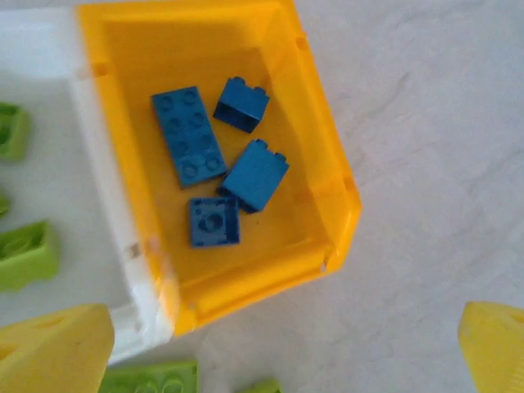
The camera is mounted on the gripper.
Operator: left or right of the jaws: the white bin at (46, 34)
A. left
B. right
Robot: A
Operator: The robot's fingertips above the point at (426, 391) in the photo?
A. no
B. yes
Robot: B
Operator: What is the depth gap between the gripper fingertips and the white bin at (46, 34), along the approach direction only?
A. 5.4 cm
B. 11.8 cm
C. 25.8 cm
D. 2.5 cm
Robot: B
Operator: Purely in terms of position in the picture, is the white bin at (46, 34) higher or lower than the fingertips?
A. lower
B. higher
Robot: B
